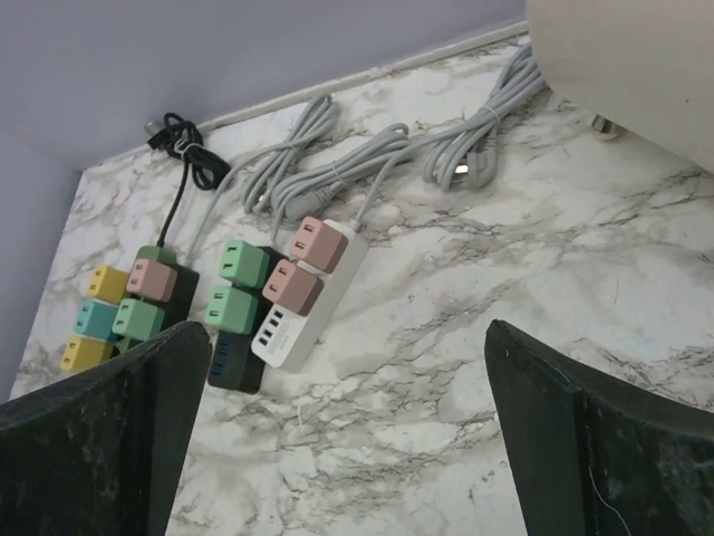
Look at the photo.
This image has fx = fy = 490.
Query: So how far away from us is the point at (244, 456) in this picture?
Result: About 49.1 cm
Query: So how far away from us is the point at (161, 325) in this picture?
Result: About 57.0 cm
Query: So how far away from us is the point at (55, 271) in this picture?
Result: About 79.2 cm
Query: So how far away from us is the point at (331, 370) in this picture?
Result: About 48.0 cm
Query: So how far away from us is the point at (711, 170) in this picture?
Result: About 31.0 cm
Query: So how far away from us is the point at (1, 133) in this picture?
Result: About 80.3 cm
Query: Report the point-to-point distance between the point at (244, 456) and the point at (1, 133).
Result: About 70.6 cm
